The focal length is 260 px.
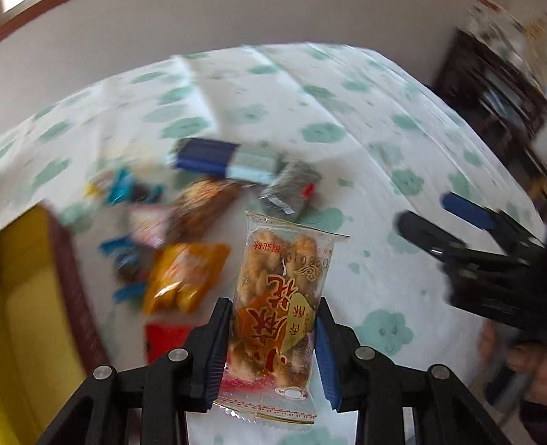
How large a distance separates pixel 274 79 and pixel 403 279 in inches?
14.84

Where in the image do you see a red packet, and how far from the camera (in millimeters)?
(166, 339), 172 millimeters

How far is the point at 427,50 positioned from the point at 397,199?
2.05 metres

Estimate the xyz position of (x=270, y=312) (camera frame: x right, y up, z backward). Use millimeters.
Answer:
(-1, -36, -101)

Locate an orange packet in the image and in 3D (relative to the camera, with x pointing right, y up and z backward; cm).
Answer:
(183, 275), at (-6.6, -3.8, -17.9)

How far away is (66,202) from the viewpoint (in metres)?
0.24

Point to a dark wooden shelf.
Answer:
(497, 88)

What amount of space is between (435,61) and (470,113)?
52.7 cm

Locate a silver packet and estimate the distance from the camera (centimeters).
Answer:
[292, 191], 24.6 centimeters

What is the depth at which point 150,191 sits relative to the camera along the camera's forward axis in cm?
23.9

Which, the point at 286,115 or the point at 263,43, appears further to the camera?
the point at 263,43

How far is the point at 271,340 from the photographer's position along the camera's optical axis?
9.7 centimetres

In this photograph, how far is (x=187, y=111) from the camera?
335 millimetres

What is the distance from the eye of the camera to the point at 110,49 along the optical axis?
74.8 cm

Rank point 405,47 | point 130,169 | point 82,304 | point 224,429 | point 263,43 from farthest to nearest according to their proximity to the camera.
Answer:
point 405,47
point 263,43
point 130,169
point 82,304
point 224,429

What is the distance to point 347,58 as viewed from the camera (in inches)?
20.62

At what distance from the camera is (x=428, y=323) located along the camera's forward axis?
0.690 ft

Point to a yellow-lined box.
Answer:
(16, 324)

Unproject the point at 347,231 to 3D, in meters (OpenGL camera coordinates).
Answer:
(0.075, -0.008, -0.256)

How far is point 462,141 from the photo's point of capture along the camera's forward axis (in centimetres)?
40.7

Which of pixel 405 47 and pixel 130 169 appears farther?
pixel 405 47

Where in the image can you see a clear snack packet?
(280, 303)
